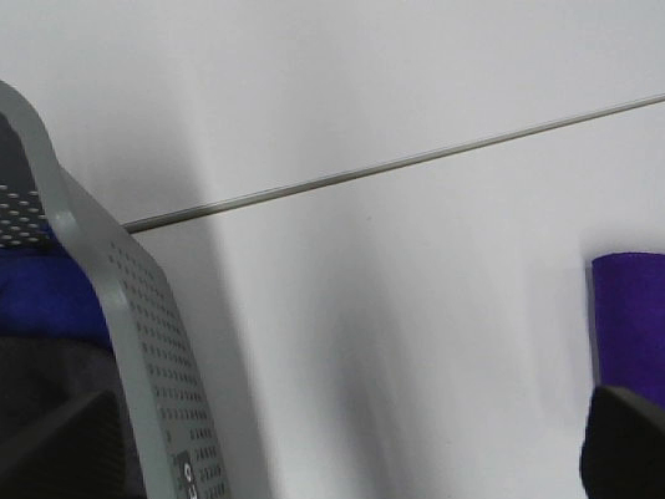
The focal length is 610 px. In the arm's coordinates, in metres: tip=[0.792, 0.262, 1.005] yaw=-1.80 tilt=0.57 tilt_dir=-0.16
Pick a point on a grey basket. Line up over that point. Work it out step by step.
Grey basket: pixel (145, 373)
Where the gripper would land: (362, 410)
Gap right in the image ≈ -0.068 m
Gap up in the image ≈ 0.013 m
Image right, in the arm's axes = (cos(yaw), sin(yaw)) = (cos(-1.80), sin(-1.80)) = (-0.227, -0.974)
Image up, in the arm's axes = (-sin(yaw), cos(yaw)) = (0.974, -0.227)
Move = gap right × image right + gap up × image up = -0.068 × (-0.227, -0.974) + 0.013 × (0.974, -0.227) = (0.028, 0.063) m
Goal = tip + move = (0.792, 0.262) + (0.028, 0.063) = (0.820, 0.325) m
Distance to move = √(0.028² + 0.063²) = 0.069 m
Lined up before moving (within 0.02 m)? 0.069 ≥ 0.02, so no
